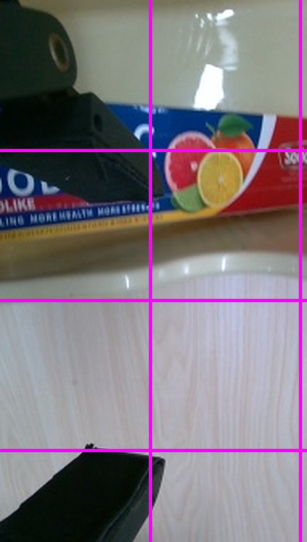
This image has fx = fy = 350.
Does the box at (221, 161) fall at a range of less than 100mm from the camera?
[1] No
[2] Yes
1
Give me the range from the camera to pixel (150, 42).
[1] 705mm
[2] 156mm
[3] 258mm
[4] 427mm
3
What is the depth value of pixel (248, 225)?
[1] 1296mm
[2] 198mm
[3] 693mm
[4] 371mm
2
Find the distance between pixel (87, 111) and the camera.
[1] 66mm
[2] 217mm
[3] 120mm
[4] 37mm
1
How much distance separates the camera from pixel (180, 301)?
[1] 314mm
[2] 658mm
1
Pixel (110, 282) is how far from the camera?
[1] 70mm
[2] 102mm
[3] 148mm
3
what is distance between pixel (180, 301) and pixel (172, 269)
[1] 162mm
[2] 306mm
1
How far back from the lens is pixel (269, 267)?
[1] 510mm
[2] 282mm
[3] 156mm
3
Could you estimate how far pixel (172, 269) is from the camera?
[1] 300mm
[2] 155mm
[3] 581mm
2
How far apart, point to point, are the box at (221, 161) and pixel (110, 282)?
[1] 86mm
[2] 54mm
1
